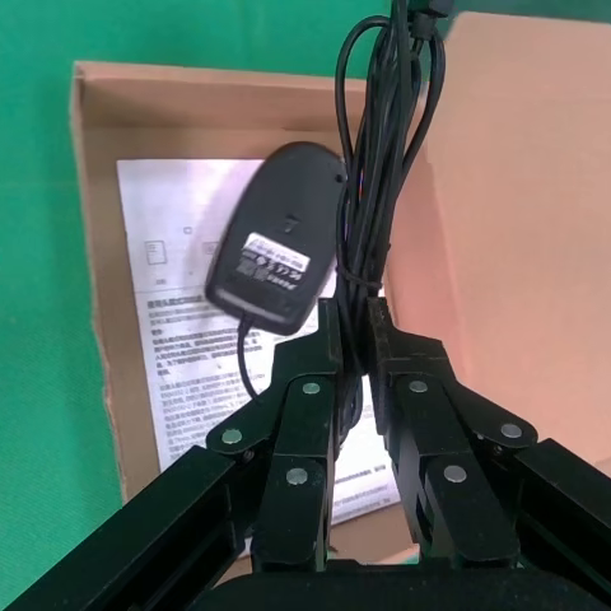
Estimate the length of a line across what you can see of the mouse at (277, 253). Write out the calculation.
Physical size ≈ 10.5 cm
Edges: (247, 323), (323, 147)
Size in pixels = sqrt((323 - 247)^2 + (323 - 147)^2) = 192 px
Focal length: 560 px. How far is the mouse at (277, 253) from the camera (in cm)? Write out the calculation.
Depth = focal length * physical size / size in pixels = 560 * 10.5 / 192 = 30.6 cm
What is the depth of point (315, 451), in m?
0.094
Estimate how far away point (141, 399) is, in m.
0.272
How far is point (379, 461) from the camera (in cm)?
32.9
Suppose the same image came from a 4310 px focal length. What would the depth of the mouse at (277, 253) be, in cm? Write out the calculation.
Depth = focal length * physical size / size in pixels = 4310 * 10.5 / 192 = 235.7 cm
